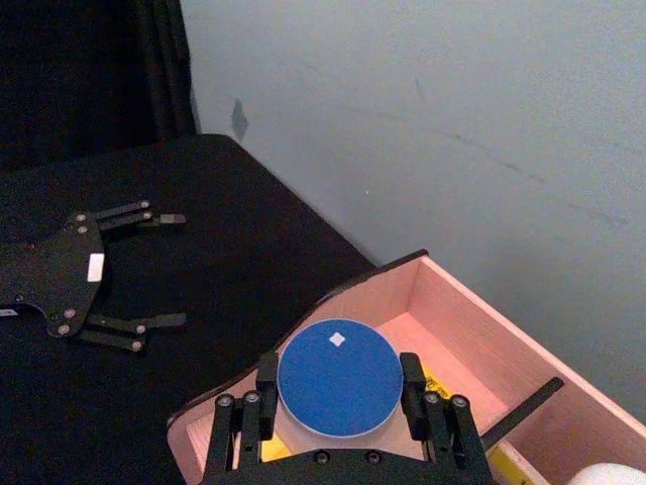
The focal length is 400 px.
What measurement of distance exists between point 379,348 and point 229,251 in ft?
1.16

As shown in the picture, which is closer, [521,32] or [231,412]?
[231,412]

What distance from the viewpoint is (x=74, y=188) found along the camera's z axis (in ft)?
1.89

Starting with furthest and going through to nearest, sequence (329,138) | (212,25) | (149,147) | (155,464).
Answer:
(149,147) > (212,25) > (329,138) > (155,464)

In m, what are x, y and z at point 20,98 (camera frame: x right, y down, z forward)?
(-0.511, -0.246, 0.671)

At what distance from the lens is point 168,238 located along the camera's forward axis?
1.621ft

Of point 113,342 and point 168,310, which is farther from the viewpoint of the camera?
point 168,310

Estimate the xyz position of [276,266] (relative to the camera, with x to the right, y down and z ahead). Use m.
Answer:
(-0.052, 0.027, 0.466)

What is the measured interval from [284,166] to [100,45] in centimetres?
42.3

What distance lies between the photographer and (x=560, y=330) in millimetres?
303

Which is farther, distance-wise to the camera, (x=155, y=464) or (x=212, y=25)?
(x=212, y=25)

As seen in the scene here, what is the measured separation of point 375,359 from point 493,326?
0.369 ft

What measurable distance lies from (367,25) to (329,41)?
0.209 ft

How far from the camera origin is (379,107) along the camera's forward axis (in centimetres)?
38.9

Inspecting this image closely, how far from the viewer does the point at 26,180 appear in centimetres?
58.8

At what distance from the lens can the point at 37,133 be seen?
2.340 ft

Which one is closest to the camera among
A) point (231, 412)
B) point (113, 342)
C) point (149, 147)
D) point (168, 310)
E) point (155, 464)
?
point (231, 412)

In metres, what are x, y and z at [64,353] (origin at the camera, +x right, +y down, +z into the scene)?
(-0.232, 0.100, 0.357)

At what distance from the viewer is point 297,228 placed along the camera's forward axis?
0.52 m

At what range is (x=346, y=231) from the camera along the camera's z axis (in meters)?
0.52

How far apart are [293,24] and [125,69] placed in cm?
44.5

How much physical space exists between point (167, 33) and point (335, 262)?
572 millimetres

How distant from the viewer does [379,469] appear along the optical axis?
101mm
